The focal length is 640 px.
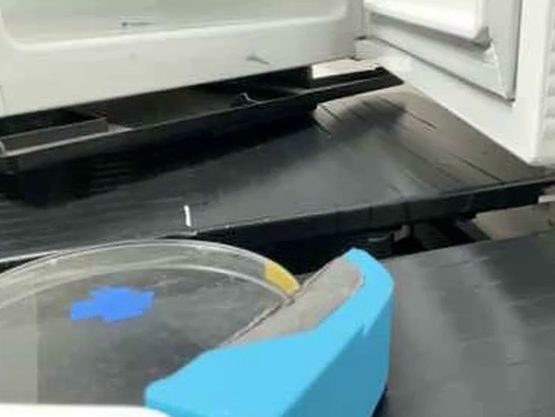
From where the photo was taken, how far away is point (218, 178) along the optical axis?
0.361 metres

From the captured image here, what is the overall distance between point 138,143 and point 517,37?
0.710ft

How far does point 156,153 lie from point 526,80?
252mm

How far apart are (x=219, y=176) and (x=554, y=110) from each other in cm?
19.5

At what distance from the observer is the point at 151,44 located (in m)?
0.404

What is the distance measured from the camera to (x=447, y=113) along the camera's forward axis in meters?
0.462

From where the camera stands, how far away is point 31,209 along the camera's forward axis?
337 mm

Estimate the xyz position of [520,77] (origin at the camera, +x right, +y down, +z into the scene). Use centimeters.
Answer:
(8.9, -4.8, 22.8)

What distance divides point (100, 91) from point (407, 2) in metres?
0.193

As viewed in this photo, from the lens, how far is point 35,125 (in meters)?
0.400

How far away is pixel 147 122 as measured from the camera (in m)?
0.418

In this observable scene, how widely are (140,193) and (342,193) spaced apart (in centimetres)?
10.8

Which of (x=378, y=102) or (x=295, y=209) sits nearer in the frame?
(x=295, y=209)

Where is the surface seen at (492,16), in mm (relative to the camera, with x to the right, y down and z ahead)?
(84, -75, 243)

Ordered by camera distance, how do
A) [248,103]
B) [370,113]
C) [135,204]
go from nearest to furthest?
[135,204] < [248,103] < [370,113]

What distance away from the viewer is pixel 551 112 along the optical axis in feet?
0.720

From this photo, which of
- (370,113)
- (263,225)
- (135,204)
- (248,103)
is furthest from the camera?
(370,113)

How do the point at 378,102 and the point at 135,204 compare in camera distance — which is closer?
the point at 135,204

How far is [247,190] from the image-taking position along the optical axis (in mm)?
339

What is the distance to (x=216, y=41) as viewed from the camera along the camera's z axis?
437mm

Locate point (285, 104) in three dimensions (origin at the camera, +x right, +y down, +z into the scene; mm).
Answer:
(6, -70, 434)

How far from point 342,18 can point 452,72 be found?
22.8 cm
